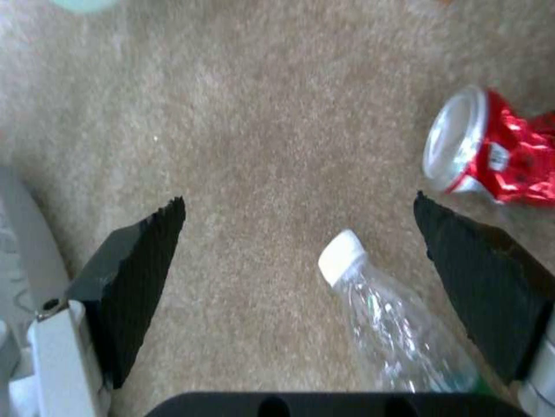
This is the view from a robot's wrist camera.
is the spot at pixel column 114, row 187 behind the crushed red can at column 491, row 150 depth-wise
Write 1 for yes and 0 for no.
1
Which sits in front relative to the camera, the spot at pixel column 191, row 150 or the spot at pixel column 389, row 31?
the spot at pixel column 389, row 31
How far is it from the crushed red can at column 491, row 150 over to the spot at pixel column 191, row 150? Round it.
10in
